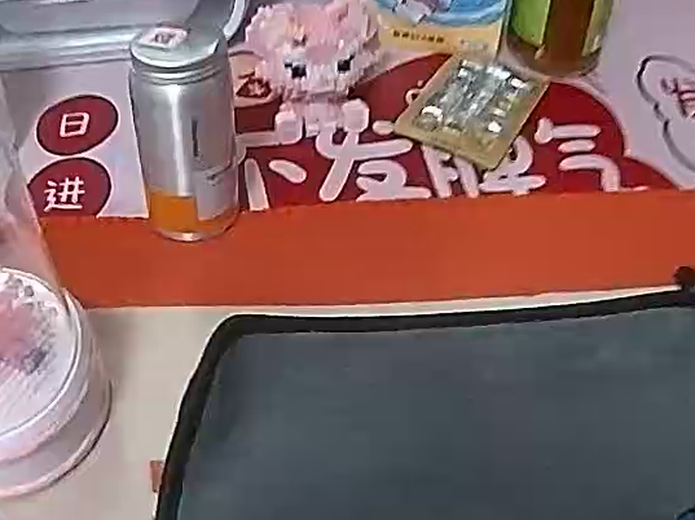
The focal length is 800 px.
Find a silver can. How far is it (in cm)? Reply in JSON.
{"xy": [180, 82], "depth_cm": 36.9}
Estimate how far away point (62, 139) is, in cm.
49.9
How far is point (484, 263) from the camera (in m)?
0.435
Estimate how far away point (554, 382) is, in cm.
37.2
